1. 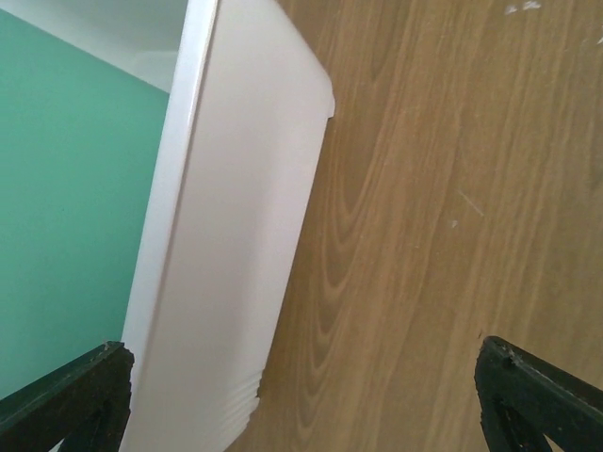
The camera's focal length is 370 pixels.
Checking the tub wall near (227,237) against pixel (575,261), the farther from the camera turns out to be pixel (575,261).
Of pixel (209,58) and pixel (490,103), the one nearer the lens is pixel (209,58).
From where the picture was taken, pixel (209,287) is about 17.3 cm away.
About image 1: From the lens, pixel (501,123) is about 22.9 cm away.
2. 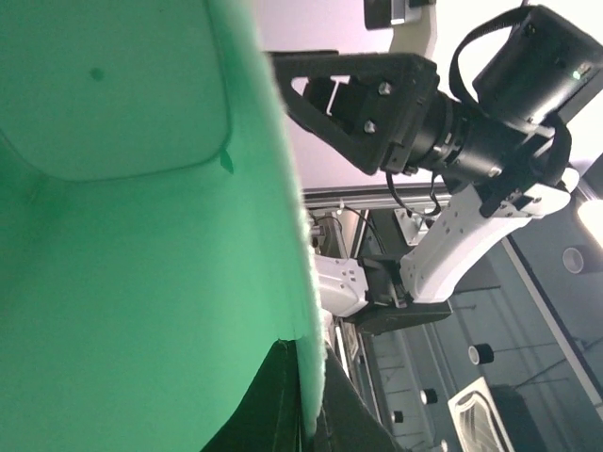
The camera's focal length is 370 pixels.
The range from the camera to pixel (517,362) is 313.6 cm.
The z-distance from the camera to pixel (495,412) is 307.3 cm.
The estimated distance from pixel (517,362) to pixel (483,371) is 34.5 cm.
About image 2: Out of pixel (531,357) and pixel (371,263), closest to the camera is pixel (371,263).
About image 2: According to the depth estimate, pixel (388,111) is 19.7 cm from the camera.
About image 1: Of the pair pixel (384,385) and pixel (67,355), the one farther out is pixel (384,385).
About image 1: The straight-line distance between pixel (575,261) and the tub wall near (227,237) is 19.6 cm.
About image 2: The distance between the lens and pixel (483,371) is 338.7 cm.
